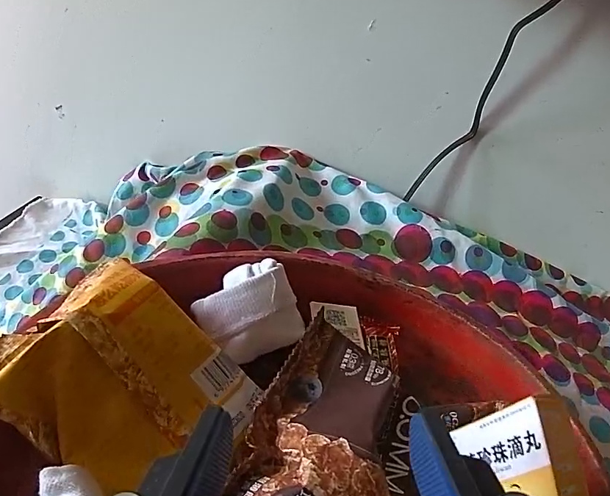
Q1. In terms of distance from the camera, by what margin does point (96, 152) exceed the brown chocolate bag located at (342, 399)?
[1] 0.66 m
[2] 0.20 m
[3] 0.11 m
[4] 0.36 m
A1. [4]

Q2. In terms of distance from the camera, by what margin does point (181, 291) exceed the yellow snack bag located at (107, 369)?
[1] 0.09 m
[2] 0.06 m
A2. [1]

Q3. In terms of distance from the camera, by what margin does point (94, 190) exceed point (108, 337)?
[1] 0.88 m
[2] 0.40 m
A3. [2]

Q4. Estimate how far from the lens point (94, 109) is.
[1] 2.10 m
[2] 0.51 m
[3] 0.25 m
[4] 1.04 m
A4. [2]

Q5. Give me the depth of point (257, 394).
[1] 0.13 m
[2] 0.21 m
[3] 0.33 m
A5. [2]

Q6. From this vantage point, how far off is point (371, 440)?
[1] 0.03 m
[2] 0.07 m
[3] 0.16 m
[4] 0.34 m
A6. [3]

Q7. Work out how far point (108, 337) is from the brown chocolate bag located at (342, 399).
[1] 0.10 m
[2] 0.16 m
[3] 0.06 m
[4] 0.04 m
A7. [1]

